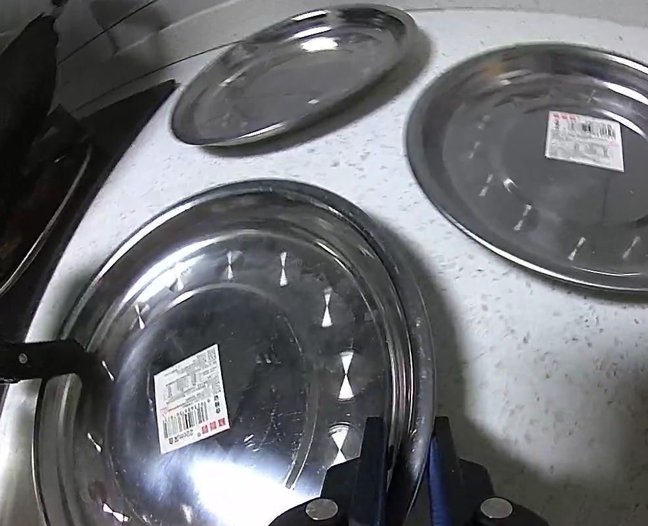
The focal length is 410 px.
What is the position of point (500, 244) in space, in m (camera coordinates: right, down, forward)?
(0.061, -0.008, 0.133)

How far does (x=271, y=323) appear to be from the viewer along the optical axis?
161 millimetres

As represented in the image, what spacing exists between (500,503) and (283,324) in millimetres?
108

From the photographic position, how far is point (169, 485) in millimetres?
136

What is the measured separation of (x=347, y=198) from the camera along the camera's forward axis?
0.586ft

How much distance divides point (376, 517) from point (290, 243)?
12.2 centimetres

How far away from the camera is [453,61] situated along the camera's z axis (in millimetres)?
216

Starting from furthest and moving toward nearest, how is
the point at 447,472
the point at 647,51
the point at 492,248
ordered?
the point at 647,51 > the point at 492,248 > the point at 447,472

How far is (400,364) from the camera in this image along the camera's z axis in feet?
0.396

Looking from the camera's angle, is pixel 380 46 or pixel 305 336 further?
pixel 380 46

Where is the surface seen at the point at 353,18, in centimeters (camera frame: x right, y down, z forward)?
(1.4, -19.4, 28.2)

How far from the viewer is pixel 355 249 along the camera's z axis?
5.97 inches

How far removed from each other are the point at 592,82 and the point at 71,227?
0.357 m

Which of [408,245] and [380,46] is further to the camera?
[380,46]

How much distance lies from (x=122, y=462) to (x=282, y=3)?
0.347 meters

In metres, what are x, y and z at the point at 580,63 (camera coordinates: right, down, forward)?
(0.128, -0.115, 0.170)

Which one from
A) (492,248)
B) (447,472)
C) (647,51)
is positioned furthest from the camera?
(647,51)

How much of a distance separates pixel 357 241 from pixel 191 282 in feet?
0.295

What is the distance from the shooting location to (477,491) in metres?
0.072

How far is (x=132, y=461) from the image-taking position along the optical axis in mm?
152

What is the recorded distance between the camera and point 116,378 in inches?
7.28

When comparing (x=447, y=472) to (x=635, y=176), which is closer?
(x=447, y=472)
